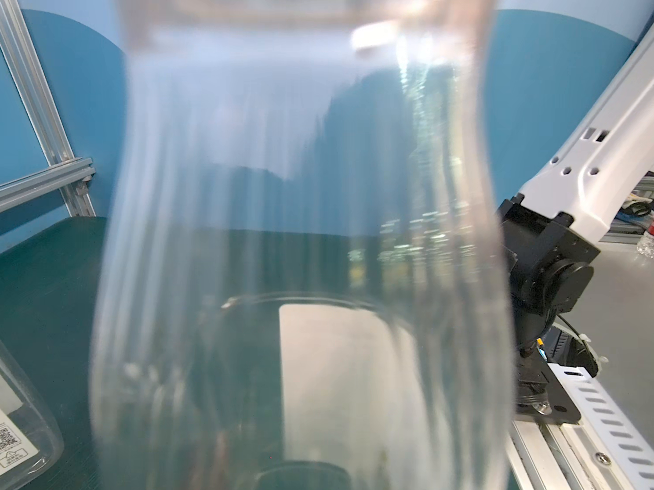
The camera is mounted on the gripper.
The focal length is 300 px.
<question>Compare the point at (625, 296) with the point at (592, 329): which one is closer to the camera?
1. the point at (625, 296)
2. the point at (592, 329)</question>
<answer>2</answer>
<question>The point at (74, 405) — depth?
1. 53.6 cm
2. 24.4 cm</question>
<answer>2</answer>
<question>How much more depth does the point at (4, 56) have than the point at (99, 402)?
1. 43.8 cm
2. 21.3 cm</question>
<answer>2</answer>
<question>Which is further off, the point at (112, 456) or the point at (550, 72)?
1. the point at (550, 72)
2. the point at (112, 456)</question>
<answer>1</answer>
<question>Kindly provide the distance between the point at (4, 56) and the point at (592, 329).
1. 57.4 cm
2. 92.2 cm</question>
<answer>2</answer>
